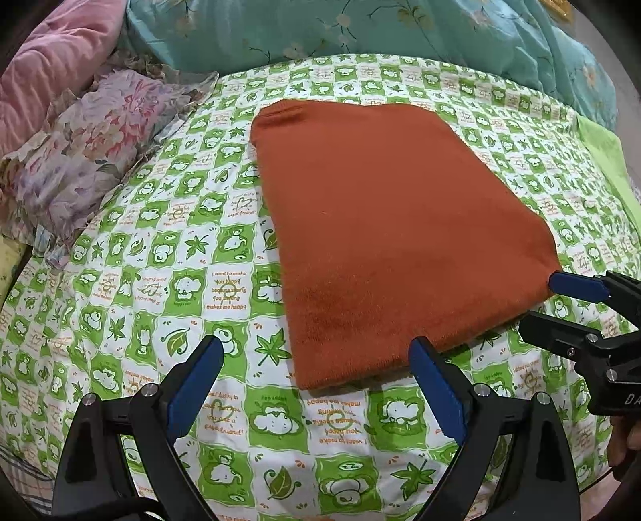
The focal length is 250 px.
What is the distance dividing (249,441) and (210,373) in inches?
2.88

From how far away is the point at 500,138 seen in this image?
11.44 inches

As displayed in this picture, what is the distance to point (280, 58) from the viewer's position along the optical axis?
1.137 ft

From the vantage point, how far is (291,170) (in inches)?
7.99

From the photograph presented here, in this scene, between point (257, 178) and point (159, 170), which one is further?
point (159, 170)

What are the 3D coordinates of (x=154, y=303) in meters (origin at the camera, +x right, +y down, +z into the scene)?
(-0.143, 0.031, 0.184)

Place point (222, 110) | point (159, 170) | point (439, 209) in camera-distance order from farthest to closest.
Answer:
point (222, 110) → point (159, 170) → point (439, 209)

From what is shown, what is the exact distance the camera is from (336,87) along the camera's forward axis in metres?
0.32

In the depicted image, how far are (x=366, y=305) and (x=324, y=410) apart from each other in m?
0.07

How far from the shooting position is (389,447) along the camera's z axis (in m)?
0.12

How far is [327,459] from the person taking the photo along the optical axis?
12.0 cm

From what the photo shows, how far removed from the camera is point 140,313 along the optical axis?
179 millimetres

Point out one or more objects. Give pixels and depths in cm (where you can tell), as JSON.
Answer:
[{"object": "green-and-white printed bedsheet", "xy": [160, 280], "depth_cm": 19.8}, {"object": "light green cloth", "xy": [604, 160]}, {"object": "teal floral duvet", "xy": [360, 28]}, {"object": "rust-orange knit garment", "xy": [384, 224], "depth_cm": 16.5}, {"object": "pink quilt", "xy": [48, 67]}, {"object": "floral pillow", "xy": [92, 152]}]

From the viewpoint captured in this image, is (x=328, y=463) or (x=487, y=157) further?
(x=487, y=157)

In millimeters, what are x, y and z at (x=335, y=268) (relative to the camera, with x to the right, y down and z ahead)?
(12, 0, 151)

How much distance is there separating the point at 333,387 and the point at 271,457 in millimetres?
63

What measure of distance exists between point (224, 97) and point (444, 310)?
45.9 cm

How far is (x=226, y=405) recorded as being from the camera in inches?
5.55
